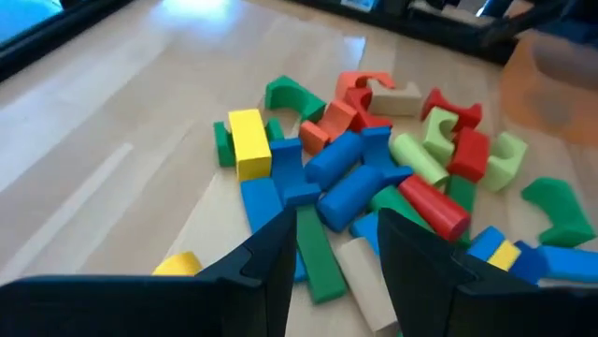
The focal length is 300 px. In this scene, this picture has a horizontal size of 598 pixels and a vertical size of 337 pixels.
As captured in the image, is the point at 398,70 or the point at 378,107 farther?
the point at 398,70

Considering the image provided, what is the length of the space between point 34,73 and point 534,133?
59.1 centimetres

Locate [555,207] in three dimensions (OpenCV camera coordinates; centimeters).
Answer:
(25.2, 3.5, 29.7)

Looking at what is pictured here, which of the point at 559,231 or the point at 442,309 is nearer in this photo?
the point at 442,309

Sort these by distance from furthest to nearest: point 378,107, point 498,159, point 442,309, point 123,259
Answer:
point 378,107 > point 498,159 > point 123,259 > point 442,309

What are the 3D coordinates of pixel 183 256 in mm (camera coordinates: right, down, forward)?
(-79, 56, 201)

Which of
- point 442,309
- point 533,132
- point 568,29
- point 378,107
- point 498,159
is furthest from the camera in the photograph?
point 568,29

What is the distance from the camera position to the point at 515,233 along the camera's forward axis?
287 millimetres

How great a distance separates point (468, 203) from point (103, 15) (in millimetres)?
494

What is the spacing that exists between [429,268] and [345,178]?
19.8 centimetres

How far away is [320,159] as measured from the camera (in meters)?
0.270

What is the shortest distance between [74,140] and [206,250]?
0.166 m

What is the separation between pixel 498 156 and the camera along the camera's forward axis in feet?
1.085

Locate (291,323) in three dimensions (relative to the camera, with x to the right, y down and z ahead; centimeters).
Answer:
(-0.7, 10.6, 21.1)

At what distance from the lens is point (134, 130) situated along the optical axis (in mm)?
292

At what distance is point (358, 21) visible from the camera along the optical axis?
493 millimetres

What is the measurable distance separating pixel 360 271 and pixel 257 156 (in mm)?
122

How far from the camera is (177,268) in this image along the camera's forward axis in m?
0.194

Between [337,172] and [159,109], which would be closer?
[337,172]

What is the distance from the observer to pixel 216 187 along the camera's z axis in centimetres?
26.7

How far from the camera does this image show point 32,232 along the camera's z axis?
22.1cm

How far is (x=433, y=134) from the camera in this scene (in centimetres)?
31.1

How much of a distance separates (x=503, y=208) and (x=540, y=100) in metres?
0.165
